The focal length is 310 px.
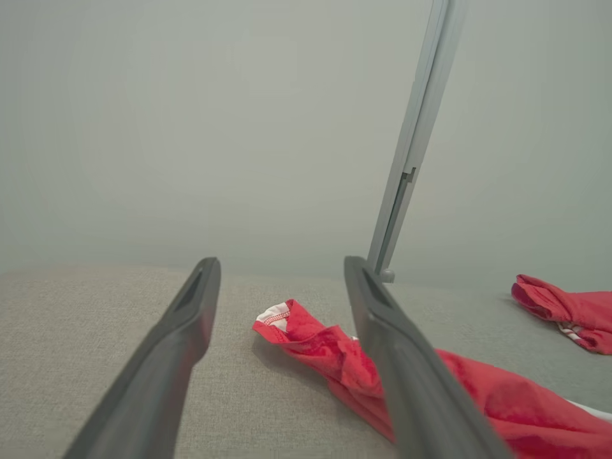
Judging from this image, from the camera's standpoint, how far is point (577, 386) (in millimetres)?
320

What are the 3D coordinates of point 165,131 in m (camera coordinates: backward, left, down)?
(-0.618, 0.282, -0.196)

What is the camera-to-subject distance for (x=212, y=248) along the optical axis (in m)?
0.72

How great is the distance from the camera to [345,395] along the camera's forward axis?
0.25 metres

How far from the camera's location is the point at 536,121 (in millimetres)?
705

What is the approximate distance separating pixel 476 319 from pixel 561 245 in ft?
2.04

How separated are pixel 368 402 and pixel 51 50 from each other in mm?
751

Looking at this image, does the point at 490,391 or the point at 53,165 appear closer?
the point at 490,391

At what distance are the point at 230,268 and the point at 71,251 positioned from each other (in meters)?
0.37

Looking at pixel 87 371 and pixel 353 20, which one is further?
pixel 353 20

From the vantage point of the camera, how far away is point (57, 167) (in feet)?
2.02

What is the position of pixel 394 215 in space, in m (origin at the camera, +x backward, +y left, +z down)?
(-0.763, -0.212, -0.032)

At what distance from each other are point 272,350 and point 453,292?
1.056 ft

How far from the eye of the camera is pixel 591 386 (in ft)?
1.06

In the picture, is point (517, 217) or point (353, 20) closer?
point (353, 20)

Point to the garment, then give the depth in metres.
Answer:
(327, 347), 0.264 metres

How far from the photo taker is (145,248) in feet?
2.31

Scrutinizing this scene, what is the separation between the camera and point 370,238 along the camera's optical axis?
0.77 meters
